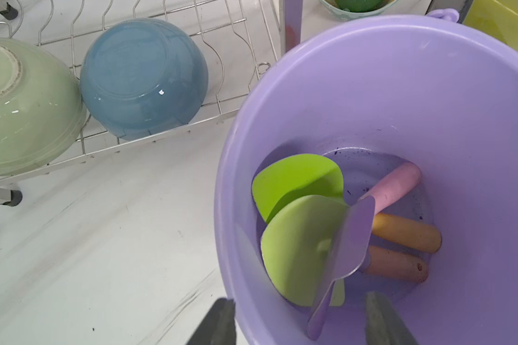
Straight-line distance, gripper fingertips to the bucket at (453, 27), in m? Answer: roughly 0.169 m
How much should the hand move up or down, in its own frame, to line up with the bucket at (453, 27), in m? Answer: 0.057 m up
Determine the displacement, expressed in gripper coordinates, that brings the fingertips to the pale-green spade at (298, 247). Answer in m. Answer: 0.006 m to the right, 0.075 m down, 0.096 m forward
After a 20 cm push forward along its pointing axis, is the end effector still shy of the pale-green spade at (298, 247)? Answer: no
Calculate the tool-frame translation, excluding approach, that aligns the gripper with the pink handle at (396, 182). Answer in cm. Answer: 9.8 cm to the right, 8.0 cm down
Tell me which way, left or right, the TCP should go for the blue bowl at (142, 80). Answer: left
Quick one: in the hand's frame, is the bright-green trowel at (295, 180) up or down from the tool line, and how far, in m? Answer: 0.042 m down
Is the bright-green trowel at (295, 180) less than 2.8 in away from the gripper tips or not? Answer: no
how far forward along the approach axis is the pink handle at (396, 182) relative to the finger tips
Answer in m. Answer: roughly 0.173 m
